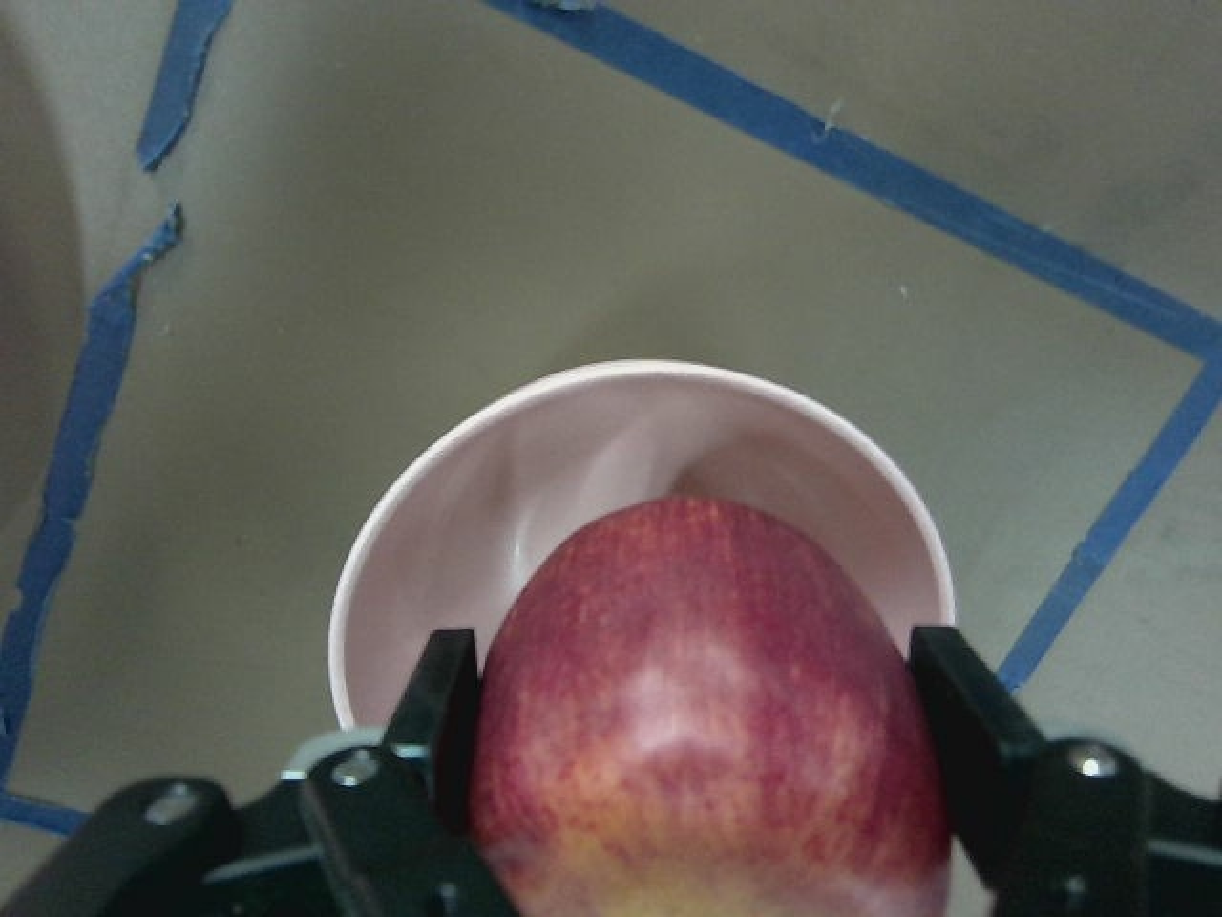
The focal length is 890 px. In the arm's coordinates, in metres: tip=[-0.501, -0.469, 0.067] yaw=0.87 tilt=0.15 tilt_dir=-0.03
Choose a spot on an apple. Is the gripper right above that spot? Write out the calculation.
Apple: pixel (701, 740)
Going straight down, the gripper lands at: (690, 672)
Gap right in the image ≈ -0.005 m
Gap up in the image ≈ 0.017 m, ignoring height (the point only appears below the landing spot because of the viewpoint)
Image right, in the arm's axes = (cos(yaw), sin(yaw)) = (cos(0.87), sin(0.87)) = (0.645, 0.764)
Image up, in the arm's axes = (-sin(yaw), cos(yaw)) = (-0.764, 0.645)
Move = gap right × image right + gap up × image up = -0.005 × (0.645, 0.764) + 0.017 × (-0.764, 0.645) = (-0.016, 0.007) m
New position = tip + move = (-0.501, -0.469) + (-0.016, 0.007) = (-0.517, -0.462) m
Distance to move = √((-0.016)² + 0.007²) = 0.017 m
Lined up (within 0.02 m)? 0.017 < 0.02, so yes
